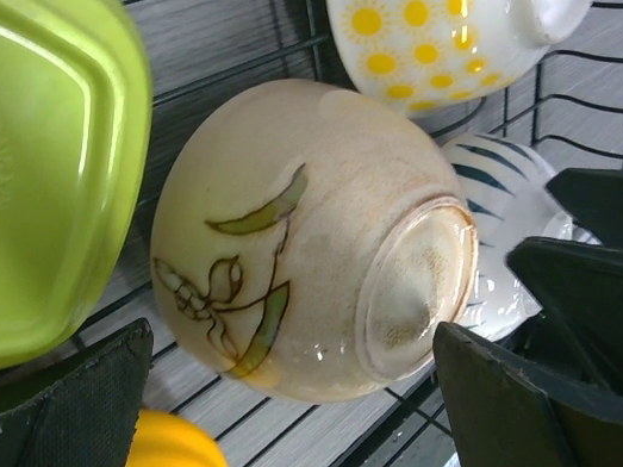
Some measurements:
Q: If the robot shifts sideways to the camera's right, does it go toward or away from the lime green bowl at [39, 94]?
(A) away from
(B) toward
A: (A) away from
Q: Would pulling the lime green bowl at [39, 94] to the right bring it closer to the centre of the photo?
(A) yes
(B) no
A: (A) yes
